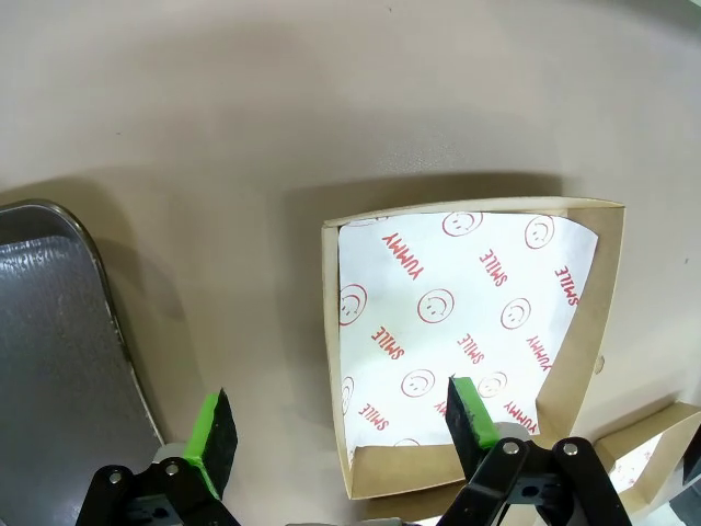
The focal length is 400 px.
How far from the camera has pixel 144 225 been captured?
0.503ft

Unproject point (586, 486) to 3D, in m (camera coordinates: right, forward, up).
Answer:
(0.057, 0.071, -0.051)

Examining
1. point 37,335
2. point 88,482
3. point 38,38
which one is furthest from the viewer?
point 88,482

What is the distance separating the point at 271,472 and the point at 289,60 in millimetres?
214

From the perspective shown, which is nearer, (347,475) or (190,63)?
(190,63)

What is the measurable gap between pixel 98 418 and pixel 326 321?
14.3 cm

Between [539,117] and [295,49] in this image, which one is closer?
[295,49]

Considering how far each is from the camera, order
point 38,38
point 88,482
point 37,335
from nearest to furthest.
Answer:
point 38,38
point 37,335
point 88,482

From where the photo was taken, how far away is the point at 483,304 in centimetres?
18.7

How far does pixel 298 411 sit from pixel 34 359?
0.147 m

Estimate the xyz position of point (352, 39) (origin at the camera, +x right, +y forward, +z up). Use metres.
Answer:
(0.003, 0.139, 0.091)

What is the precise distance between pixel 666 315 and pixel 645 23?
0.200m

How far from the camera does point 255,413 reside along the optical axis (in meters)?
0.194

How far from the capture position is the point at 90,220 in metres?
0.149

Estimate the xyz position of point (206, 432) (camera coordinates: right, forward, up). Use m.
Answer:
(-0.040, 0.104, -0.047)

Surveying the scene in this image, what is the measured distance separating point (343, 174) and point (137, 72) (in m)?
0.096

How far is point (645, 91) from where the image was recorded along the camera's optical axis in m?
0.161

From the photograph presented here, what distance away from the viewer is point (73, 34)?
119mm

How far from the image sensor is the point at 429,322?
0.187 metres

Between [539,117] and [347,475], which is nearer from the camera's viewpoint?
[539,117]

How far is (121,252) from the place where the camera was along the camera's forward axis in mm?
156

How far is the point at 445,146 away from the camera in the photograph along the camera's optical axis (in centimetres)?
16.0

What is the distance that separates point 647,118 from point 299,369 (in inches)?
9.35
